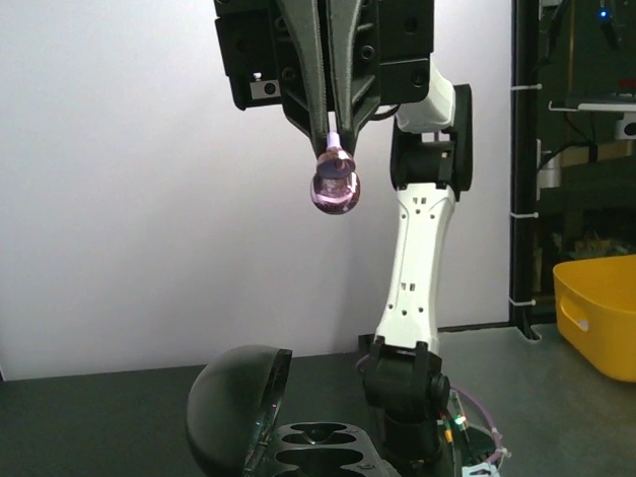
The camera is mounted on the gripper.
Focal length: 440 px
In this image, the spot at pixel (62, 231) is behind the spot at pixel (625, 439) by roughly 27.9 centimetres.
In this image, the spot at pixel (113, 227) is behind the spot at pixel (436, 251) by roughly 29.7 centimetres.
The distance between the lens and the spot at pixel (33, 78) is 72.6 centimetres.
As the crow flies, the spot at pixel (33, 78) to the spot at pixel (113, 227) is 27.3 centimetres.
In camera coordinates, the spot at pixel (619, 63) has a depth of 72.4 centimetres.
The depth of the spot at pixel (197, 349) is 83.7 centimetres.
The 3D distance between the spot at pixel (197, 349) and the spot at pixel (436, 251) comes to 53.8 centimetres.
